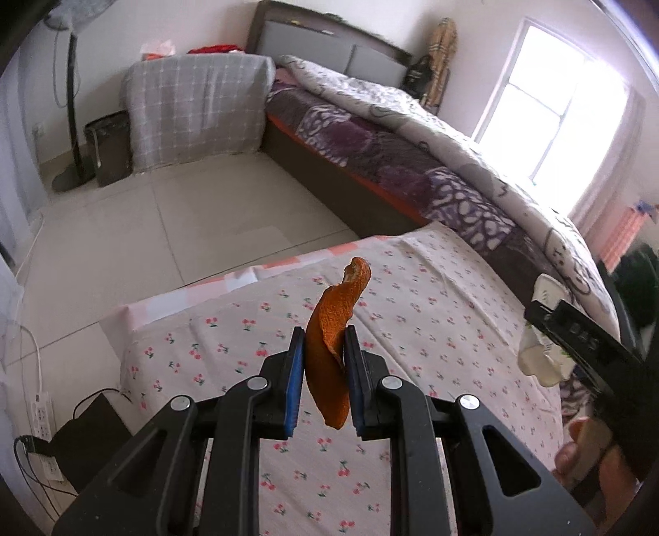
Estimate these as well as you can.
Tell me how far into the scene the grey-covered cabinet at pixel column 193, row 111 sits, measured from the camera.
81.9 cm
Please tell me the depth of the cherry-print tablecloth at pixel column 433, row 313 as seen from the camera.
36.8 cm
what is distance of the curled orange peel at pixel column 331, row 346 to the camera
10.5 cm
